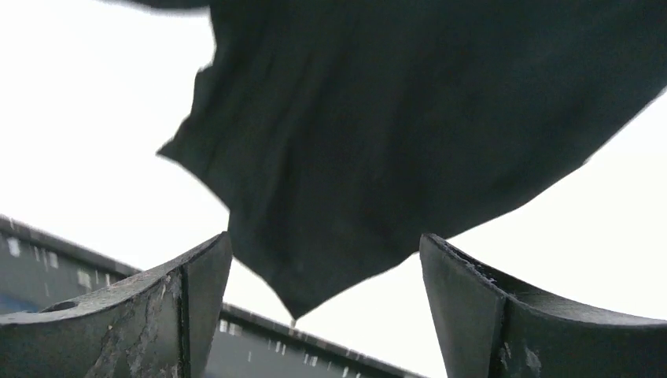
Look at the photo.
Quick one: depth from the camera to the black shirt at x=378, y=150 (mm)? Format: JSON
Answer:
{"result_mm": 202}
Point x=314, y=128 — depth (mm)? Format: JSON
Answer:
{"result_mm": 204}
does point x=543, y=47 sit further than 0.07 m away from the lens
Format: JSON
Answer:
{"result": true}
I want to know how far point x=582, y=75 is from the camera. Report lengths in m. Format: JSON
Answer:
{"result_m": 0.172}
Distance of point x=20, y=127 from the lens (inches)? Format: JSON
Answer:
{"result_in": 9.5}
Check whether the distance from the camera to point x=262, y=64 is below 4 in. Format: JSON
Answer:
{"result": false}
